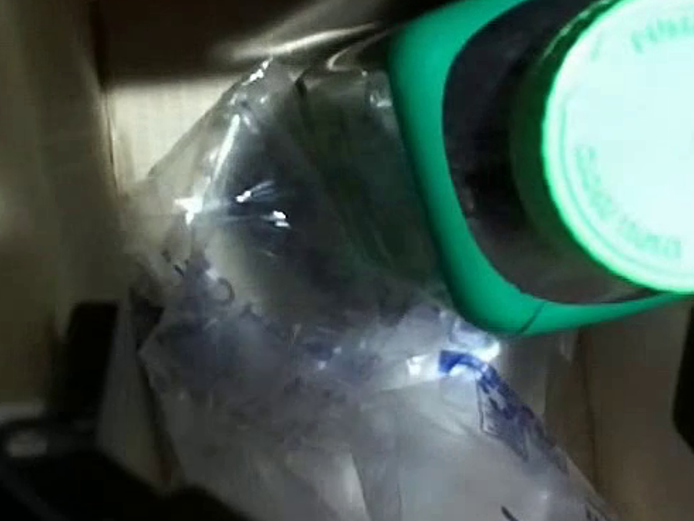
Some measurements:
Q1. Depth estimate for pixel (177, 88), please.
A1. About 319 mm

Q2. Taking depth into account, what's the distance between pixel (561, 67) and pixel (479, 265)?
A2. About 42 mm

Q3. Which one is closer to the lens, pixel (479, 265) or pixel (54, 315), in this image?
A3. Pixel (54, 315)

Q4. Quick sanity check: pixel (561, 285) more than 300 mm out from the camera? (yes/no)
A4. No

Q5. how far away is pixel (612, 27) from the camera in this shot
A5. About 174 mm

